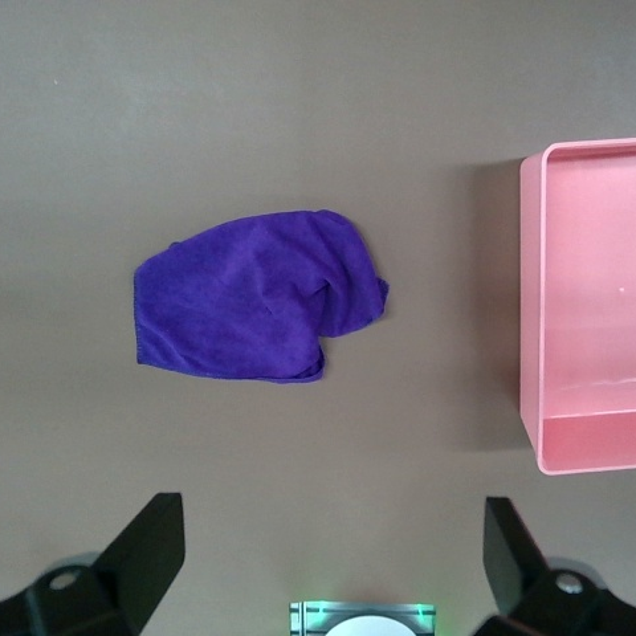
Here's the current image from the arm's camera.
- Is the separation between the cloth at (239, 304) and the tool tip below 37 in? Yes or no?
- Yes.
